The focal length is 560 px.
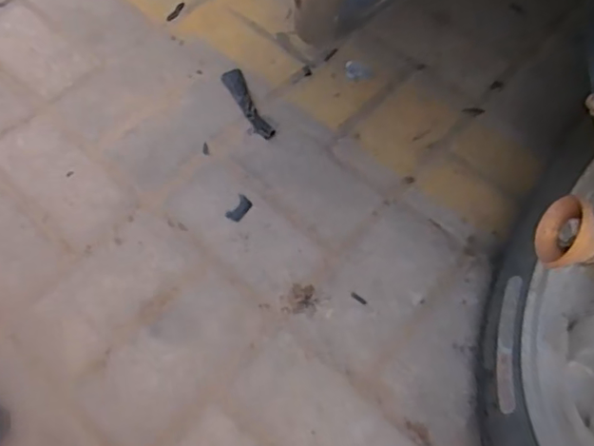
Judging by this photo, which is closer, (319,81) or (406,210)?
(406,210)

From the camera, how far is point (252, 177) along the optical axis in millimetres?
652

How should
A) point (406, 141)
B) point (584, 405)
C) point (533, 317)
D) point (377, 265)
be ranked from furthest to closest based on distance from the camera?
1. point (406, 141)
2. point (377, 265)
3. point (533, 317)
4. point (584, 405)

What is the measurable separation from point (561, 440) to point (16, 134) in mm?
635

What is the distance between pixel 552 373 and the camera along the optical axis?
0.485 metres

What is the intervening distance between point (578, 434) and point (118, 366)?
0.391 meters

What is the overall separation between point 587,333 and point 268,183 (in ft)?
1.137

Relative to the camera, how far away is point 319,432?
0.525 metres

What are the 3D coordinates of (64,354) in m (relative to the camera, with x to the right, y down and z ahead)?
(-0.226, 0.128, 0.523)

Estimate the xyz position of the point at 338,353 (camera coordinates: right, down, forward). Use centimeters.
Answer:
(4.0, 12.9, 56.3)

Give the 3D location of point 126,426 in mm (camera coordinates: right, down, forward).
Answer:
(-155, 186, 499)

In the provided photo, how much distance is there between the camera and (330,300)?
59.1cm

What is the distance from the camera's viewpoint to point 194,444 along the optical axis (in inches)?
19.85

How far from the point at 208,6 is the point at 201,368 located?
20.21 inches

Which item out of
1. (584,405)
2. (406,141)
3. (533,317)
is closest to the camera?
(584,405)

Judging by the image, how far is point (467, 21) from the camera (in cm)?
80.7

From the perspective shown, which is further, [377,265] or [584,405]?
[377,265]

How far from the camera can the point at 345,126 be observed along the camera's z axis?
703mm

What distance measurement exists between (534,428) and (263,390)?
0.753 feet

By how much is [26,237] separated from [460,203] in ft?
1.598

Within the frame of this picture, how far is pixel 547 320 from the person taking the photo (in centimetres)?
51.0

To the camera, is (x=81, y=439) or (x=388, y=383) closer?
(x=81, y=439)

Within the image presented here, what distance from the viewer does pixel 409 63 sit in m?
0.761
